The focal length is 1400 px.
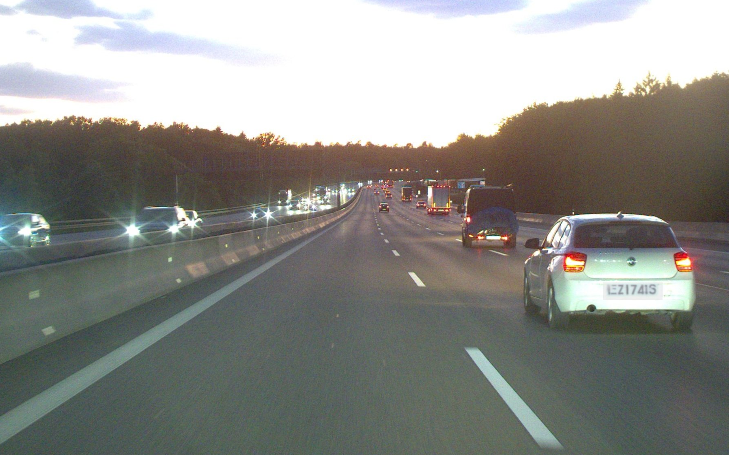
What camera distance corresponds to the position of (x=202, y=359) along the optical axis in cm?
1360

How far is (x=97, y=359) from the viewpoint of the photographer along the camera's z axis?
44.0 feet

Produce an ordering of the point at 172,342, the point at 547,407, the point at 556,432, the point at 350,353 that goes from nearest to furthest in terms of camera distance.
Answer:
the point at 556,432 → the point at 547,407 → the point at 350,353 → the point at 172,342

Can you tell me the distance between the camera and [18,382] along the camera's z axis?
11.7 meters

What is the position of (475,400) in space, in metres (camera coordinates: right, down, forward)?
(0.85, 1.32, 10.73)

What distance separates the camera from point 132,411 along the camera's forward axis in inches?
396

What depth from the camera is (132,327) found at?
658 inches

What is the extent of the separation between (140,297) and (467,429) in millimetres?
11763

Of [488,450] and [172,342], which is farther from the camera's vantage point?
[172,342]

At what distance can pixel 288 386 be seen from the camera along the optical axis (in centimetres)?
1152

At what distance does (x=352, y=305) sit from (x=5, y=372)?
8.49 m

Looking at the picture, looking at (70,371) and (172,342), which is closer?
(70,371)

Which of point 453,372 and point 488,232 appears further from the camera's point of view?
point 488,232

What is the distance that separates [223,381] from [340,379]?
39.2 inches

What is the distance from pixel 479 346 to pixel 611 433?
5.38m

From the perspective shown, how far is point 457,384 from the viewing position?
38.1 feet

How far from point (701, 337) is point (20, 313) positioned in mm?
7430

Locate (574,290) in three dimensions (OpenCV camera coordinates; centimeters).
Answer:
(245, 73, 1629)

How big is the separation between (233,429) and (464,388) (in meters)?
2.67

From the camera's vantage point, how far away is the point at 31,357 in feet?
44.4

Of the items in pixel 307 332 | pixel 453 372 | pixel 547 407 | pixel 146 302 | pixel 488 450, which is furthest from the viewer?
pixel 146 302

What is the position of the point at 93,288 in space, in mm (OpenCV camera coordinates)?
(-3458, 769, 17782)

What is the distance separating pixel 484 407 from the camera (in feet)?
33.7
